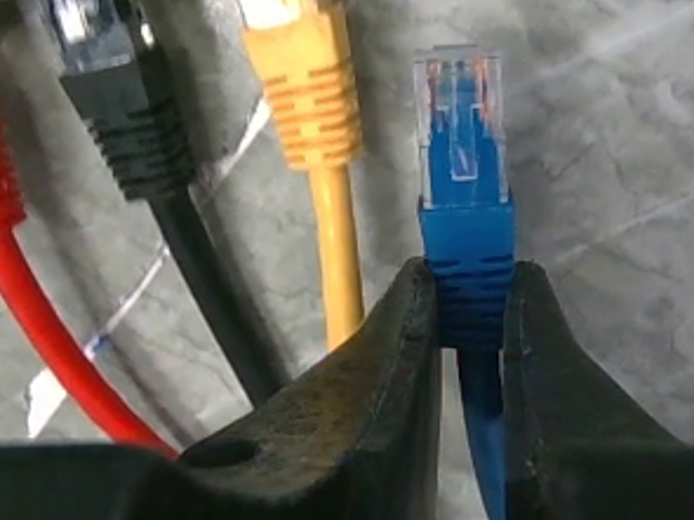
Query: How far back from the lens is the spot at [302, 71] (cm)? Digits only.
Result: 13
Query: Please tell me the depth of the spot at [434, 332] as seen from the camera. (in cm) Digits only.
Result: 11
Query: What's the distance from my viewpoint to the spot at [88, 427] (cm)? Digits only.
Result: 18
